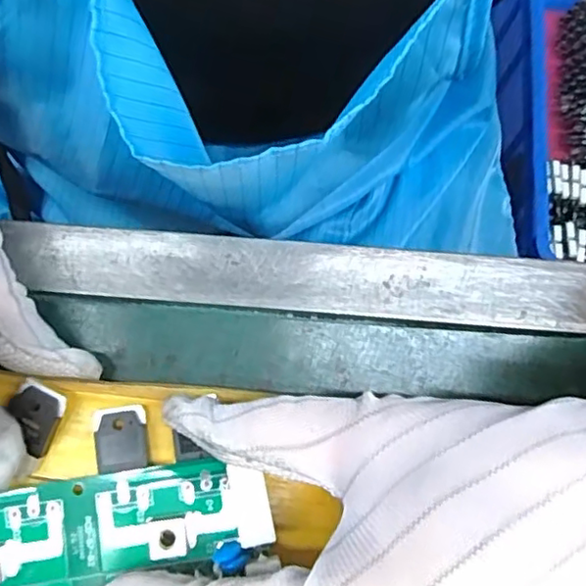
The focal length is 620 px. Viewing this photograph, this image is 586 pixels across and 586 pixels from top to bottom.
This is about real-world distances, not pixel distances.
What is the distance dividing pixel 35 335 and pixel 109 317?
0.031 m

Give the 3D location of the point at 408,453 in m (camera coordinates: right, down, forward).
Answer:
(0.026, 0.036, 0.141)

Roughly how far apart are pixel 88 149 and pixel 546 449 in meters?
0.201

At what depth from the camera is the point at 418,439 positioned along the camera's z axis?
5.61 inches

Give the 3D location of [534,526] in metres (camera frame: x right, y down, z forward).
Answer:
(0.047, 0.046, 0.125)

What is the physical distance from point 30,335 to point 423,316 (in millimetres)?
127

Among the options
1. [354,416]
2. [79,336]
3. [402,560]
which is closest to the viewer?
[402,560]

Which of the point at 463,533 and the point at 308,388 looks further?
the point at 308,388

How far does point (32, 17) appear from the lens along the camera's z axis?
195 mm

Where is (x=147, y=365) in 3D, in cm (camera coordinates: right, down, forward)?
(-5.0, 2.5, 20.7)

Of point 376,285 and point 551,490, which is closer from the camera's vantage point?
point 551,490

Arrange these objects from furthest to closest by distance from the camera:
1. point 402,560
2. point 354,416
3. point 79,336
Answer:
point 79,336, point 354,416, point 402,560

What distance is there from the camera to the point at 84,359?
18.9 centimetres

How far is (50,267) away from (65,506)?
3.18 inches

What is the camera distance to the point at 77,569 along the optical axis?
16.9cm

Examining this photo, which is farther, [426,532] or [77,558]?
[77,558]

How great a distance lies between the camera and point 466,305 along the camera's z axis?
0.211 metres

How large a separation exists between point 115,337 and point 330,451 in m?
0.093

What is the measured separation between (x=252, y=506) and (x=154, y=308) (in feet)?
0.255

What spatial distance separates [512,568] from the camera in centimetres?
12.1

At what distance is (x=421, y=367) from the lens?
21.0 cm

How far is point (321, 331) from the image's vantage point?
0.211 meters

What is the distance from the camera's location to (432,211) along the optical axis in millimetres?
399
